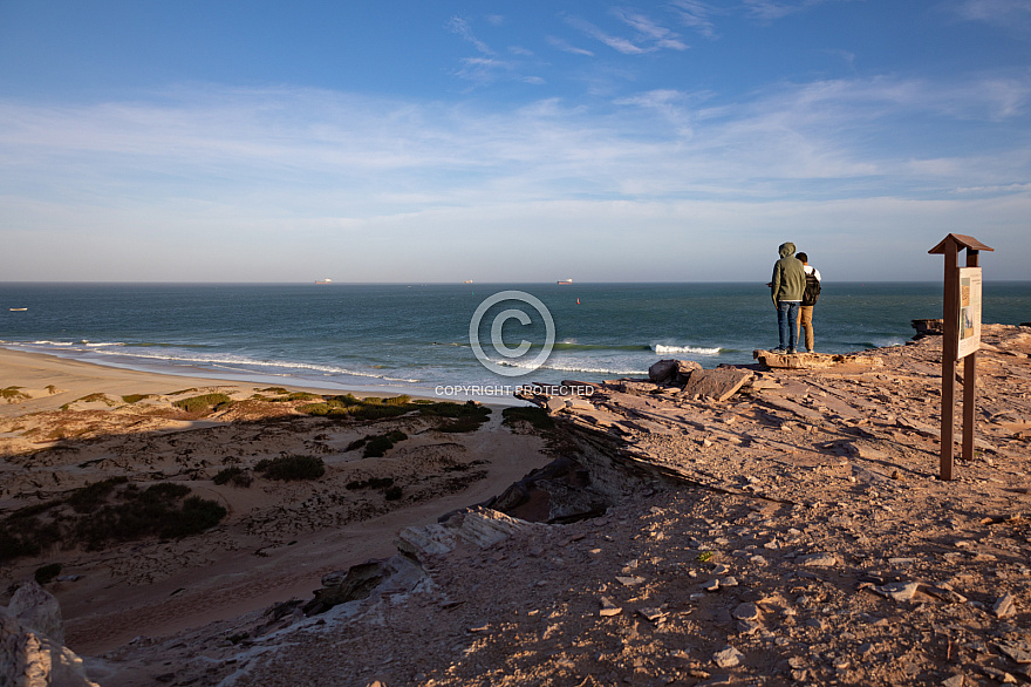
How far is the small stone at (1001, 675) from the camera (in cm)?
261.8
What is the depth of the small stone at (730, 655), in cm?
305.7
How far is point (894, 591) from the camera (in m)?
3.40
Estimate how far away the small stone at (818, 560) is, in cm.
395.3
